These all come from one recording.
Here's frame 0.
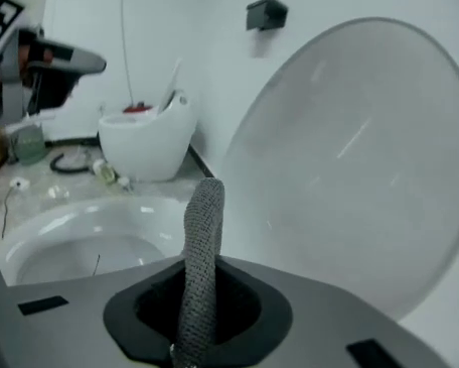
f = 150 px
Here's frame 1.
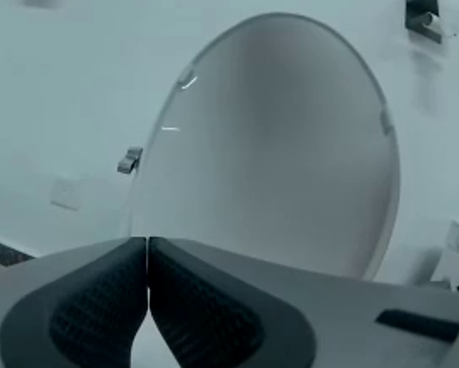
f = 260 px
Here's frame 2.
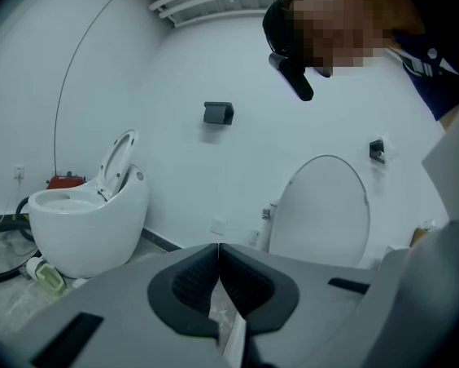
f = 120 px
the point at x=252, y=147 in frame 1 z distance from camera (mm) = 365
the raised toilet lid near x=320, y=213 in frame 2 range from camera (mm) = 373
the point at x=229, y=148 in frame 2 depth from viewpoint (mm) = 782
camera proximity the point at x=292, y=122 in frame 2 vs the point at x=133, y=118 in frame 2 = point at x=292, y=122 in frame 2
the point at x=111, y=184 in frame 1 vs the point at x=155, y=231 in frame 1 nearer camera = point at x=155, y=231 in frame 1
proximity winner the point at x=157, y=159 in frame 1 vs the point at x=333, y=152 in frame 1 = point at x=157, y=159 in frame 1
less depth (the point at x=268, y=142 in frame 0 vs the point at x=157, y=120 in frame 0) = point at x=268, y=142 in frame 0
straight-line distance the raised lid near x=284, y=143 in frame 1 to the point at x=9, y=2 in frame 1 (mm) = 859
